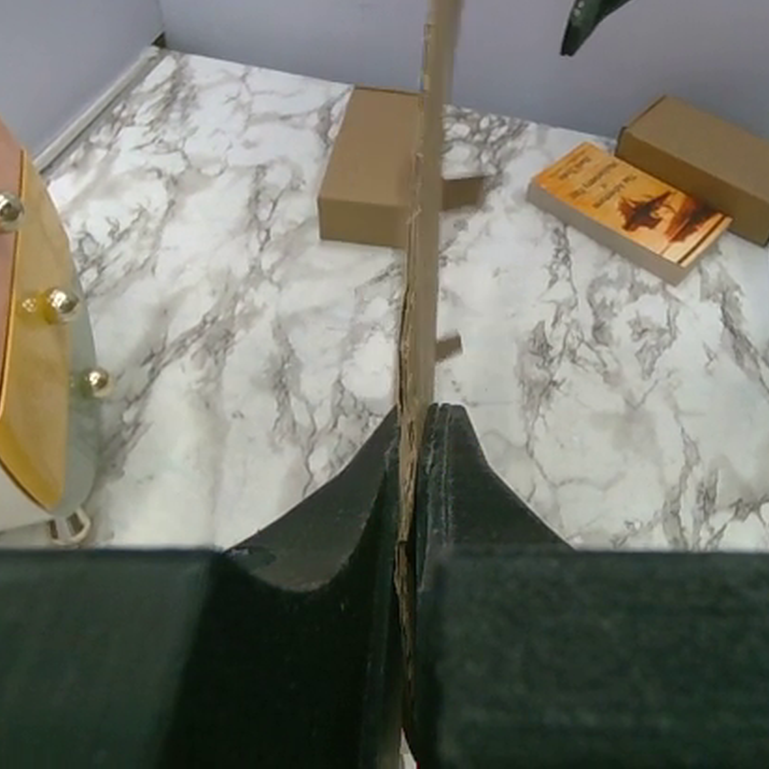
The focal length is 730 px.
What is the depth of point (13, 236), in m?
0.41
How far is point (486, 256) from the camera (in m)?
0.68
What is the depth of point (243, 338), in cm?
59.9
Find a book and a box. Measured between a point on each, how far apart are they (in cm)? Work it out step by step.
Book: pixel (659, 226), depth ~ 70.0 cm
Box: pixel (674, 142), depth ~ 73.9 cm
Difference in the image plane ~ 9.4 cm
Depth difference = 73.9 - 70.0 = 3.9 cm
Total distance = sqrt(difference in the image plane**2 + depth difference**2) = sqrt(9.4**2 + 3.9**2) = 10.2 cm
